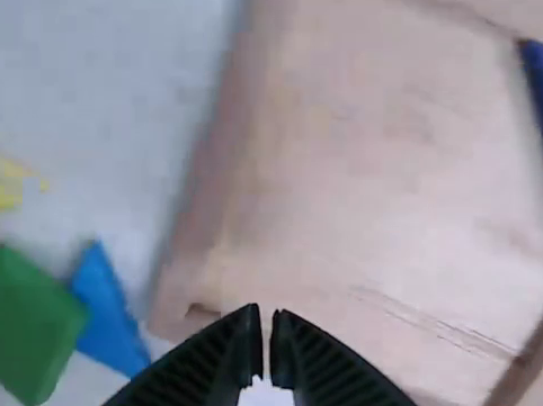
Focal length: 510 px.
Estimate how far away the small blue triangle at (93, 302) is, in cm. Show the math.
Real size ~ 3.7 cm
Endpoints: (76, 261), (123, 374)
Apparent size = sqrt((123 - 76)**2 + (374 - 261)**2) = 122 px
Depth = focal length * real size / apparent size = 510 * 3.7 / 122 = 15.5 cm
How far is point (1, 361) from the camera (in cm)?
14.9
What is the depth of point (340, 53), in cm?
13.0
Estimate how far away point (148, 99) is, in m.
0.134
